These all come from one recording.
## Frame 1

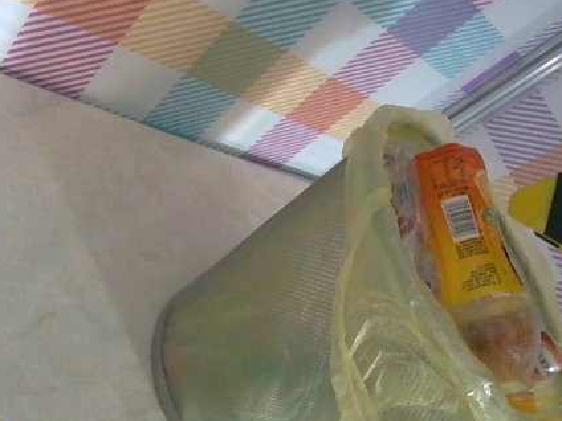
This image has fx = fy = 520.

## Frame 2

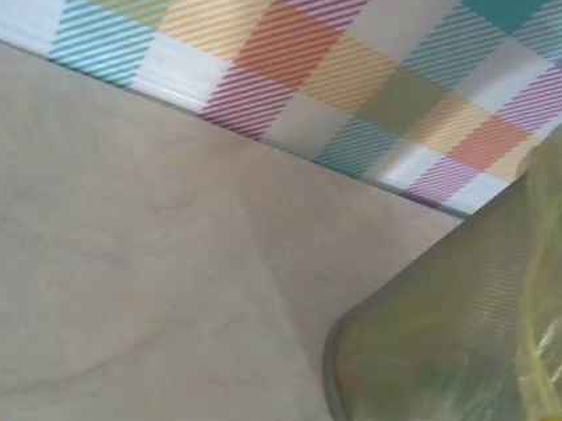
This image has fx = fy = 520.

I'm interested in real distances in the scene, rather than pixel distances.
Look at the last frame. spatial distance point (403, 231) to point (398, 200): 6.0 centimetres
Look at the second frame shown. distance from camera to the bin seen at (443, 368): 39.6 centimetres
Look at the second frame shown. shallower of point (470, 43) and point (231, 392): Point (231, 392)
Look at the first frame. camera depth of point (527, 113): 79.5 centimetres
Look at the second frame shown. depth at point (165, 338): 43.0 centimetres
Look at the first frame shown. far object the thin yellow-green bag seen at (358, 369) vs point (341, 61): Point (341, 61)
